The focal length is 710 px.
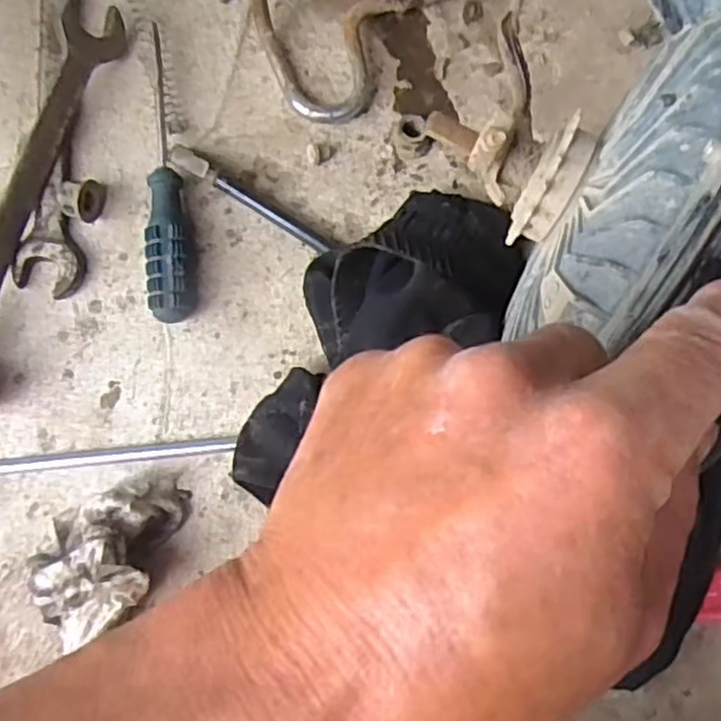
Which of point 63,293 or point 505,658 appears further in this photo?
point 63,293

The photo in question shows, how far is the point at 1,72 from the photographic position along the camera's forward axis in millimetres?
483

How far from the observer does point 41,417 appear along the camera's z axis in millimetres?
459

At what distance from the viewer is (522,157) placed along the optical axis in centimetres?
32.8

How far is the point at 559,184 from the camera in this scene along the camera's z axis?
0.310 m

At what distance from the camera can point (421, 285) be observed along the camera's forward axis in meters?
0.387

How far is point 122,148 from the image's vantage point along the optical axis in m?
0.478

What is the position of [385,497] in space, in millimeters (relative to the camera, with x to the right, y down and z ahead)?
(5, 28, 143)

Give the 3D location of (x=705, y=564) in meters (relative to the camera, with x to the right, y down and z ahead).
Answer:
(0.206, 0.122, 0.420)

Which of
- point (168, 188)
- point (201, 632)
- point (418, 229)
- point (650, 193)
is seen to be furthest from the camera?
point (168, 188)

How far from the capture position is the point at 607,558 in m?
0.131

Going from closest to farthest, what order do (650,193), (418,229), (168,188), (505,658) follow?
(505,658) < (650,193) < (418,229) < (168,188)

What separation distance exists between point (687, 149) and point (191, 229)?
12.63 inches

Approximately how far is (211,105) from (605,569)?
43.4 centimetres

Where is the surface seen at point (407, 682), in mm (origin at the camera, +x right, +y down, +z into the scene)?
(9, 60, 132)

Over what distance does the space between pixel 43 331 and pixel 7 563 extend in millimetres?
151

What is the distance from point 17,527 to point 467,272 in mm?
327

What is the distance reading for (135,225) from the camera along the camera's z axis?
471 millimetres

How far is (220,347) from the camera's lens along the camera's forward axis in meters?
0.465

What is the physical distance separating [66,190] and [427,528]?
397 mm

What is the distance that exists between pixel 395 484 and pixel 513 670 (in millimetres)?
40

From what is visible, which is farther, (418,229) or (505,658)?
(418,229)

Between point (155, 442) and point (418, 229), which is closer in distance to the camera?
point (418, 229)
